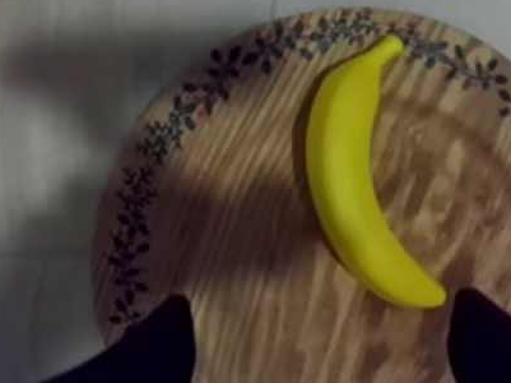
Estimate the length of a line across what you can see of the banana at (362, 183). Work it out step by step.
Physical size ≈ 14.1 cm
Edge pixels: (341, 62), (382, 299)
Size in the image = √((382 - 341)² + (299 - 62)²) = 241 px
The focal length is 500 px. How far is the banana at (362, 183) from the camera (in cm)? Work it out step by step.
Depth = focal length · physical size / size in the image = 500 · 14.1 / 241 = 29.3 cm
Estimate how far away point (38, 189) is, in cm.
28.5
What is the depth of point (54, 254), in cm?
28.7
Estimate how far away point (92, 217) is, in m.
0.289
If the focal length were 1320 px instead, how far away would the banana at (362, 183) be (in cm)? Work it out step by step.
Depth = focal length · physical size / size in the image = 1320 · 14.1 / 241 = 77.2 cm
